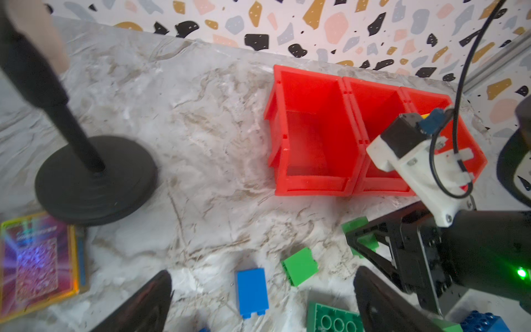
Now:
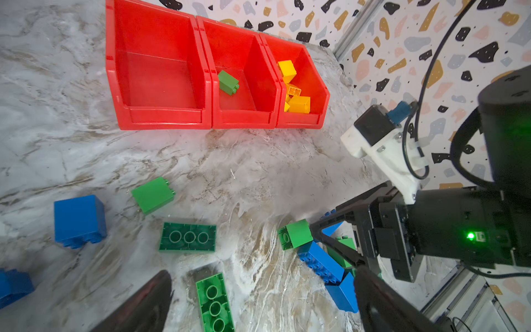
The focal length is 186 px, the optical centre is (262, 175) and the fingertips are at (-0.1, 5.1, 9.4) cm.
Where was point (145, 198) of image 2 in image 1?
[296, 272]
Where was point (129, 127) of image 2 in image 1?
[283, 193]
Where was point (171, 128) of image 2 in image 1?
[314, 194]
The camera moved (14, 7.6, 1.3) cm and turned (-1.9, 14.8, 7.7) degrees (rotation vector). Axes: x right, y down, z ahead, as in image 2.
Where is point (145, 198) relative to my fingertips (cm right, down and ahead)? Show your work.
In image 1: (296, 272)
Lens distortion: small
With the camera's turn undone = (296, 272) rotated by (1.9, -14.8, -7.7) degrees = (259, 260)
Shift in x = 259 - 145 = 114 px
Pixels from centre = 259 - 262 = -3 px
Depth = (focal length * move right - pixels from centre * move ahead) / shift = (186 * 14 - (-3) * 1.3) / 114 = (2604 - (-3.9)) / 114 = 2607.9 / 114 = 22.9 cm
Right of the camera = (x - centre x) * depth / focal length = (145 - 262) * 22.9 / 186 = -14.4 cm
Down from the camera = (y - centre y) * depth / focal length = (198 - 175) * 22.9 / 186 = 2.8 cm
Offset = (right, down, depth) - fingertips = (-14.4, 2.8, 22.9) - (-0.1, 5.1, 9.4) = (-14.3, -2.3, 13.5) cm
Between the fingers? no
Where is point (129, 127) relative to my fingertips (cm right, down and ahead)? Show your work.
In image 1: (283, 193)
Lens distortion: small
With the camera's turn undone = (283, 193) rotated by (1.9, -14.8, -7.7) degrees = (237, 187)
Shift in x = 237 - 129 = 108 px
Pixels from centre = 237 - 262 = -25 px
Depth = (focal length * move right - pixels from centre * move ahead) / shift = (186 * 14 - (-25) * 1.3) / 108 = (2604 - (-32.5)) / 108 = 2636.5 / 108 = 24.4 cm
Right of the camera ≈ -17.4 cm
Down from the camera ≈ -5.9 cm
Offset = (right, down, depth) - fingertips = (-17.4, -5.9, 24.4) - (-0.1, 5.1, 9.4) = (-17.3, -11.0, 15.0) cm
Between the fingers? no
